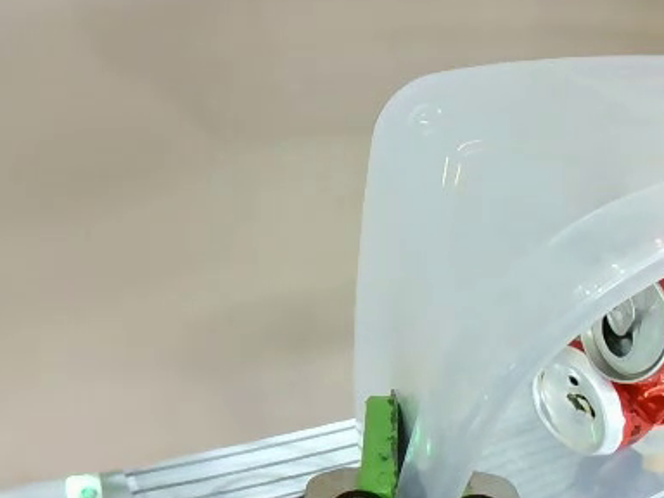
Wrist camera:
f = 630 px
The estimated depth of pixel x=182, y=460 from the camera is 40.5 centimetres.
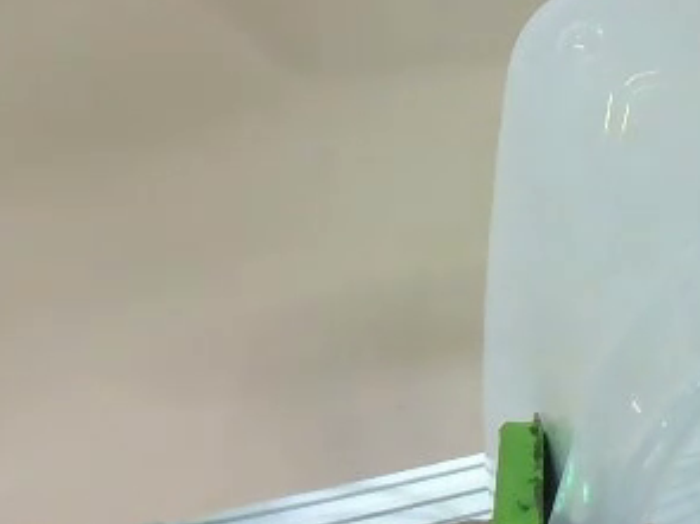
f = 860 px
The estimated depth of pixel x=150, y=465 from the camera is 39.3 centimetres.
